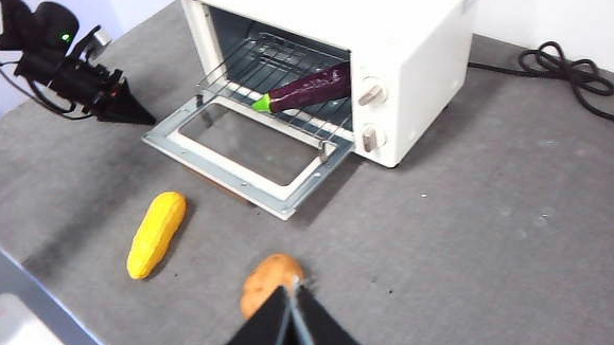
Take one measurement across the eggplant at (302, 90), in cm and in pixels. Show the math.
Actual size ~ 3.7 cm
Opposite edges: (299, 79), (307, 105)
Size in pixels = sqrt((307 - 299)**2 + (105 - 79)**2) = 27 px
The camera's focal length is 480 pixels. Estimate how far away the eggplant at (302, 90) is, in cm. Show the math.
Depth = focal length * actual size / size in pixels = 480 * 3.7 / 27 = 65.8 cm
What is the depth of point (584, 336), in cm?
51.7
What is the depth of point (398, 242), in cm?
61.8
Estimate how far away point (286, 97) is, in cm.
65.7
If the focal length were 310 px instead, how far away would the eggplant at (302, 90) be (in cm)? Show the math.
Depth = focal length * actual size / size in pixels = 310 * 3.7 / 27 = 42.5 cm
